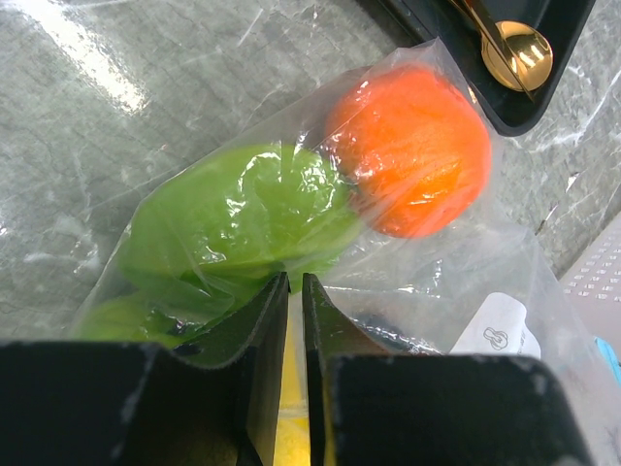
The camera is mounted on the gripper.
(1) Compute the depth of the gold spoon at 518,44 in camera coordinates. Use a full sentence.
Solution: From the viewpoint of this photo, the gold spoon at 518,44 is 23.5 cm away.
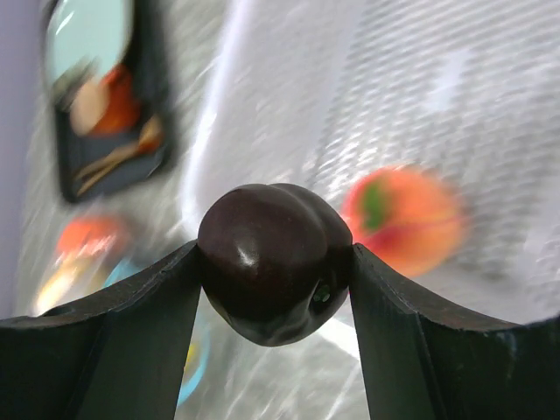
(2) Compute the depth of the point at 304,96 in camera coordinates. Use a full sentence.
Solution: From the viewpoint of this photo, the point at 304,96 is 32.7 cm away.
